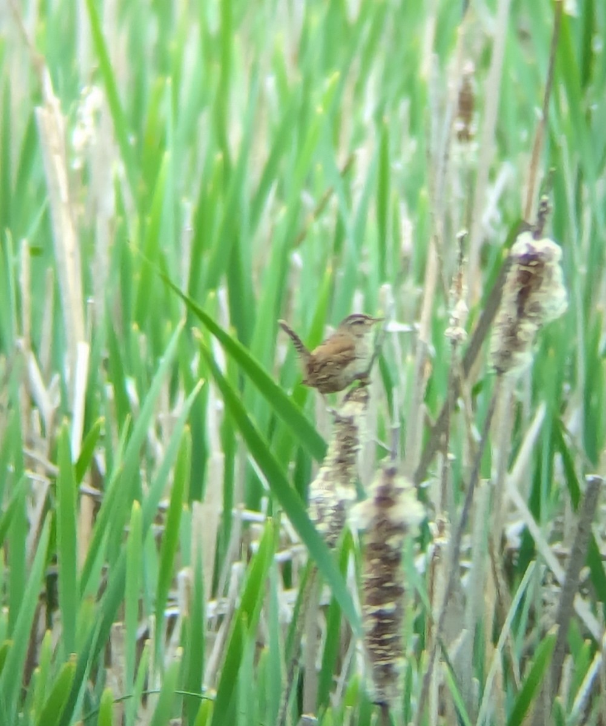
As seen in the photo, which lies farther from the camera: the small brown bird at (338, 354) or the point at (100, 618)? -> The point at (100, 618).
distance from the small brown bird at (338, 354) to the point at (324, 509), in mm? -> 134 mm.
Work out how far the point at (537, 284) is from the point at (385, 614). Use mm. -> 307 mm.
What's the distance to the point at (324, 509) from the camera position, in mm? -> 1165 mm.
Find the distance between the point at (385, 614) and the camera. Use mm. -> 1110 mm.
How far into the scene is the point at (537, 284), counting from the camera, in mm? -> 1157 mm.
